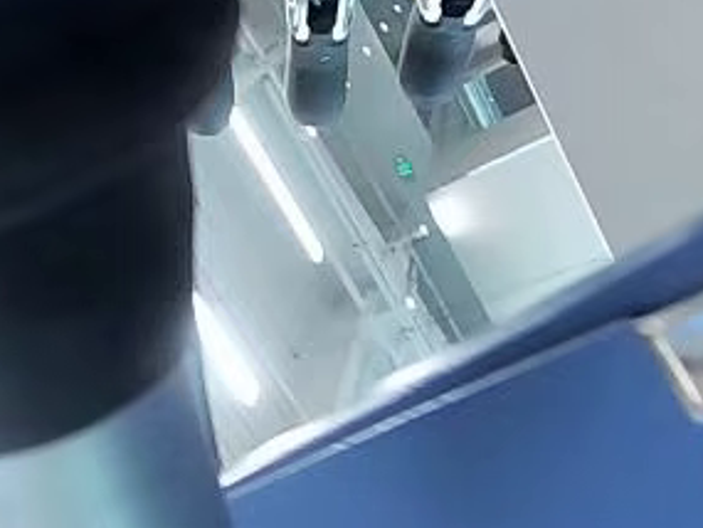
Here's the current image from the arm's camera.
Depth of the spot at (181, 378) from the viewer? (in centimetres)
~7.5 cm
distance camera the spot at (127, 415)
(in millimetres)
~70 mm
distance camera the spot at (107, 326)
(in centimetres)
~6.3 cm
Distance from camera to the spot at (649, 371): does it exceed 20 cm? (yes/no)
No
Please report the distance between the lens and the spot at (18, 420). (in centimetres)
~6.9 cm
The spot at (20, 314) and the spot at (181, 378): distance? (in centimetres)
~1.9 cm
